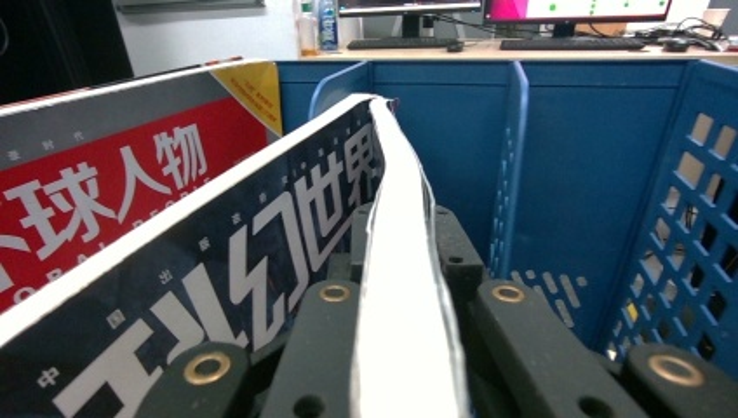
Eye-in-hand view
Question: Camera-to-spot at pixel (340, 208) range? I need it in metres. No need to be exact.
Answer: around 0.17 m

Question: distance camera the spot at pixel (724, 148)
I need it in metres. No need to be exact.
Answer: around 0.16 m

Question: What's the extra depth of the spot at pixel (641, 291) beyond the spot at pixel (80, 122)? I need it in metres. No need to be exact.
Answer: around 0.07 m

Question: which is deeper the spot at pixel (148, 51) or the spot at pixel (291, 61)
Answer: the spot at pixel (148, 51)

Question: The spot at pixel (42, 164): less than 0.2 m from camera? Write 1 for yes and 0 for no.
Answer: 1

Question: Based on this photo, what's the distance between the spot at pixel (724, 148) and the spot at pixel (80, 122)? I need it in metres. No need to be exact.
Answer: around 0.26 m

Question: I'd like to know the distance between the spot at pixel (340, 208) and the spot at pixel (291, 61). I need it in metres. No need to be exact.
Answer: around 0.12 m

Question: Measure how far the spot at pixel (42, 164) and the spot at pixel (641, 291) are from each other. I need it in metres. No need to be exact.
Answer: around 0.28 m

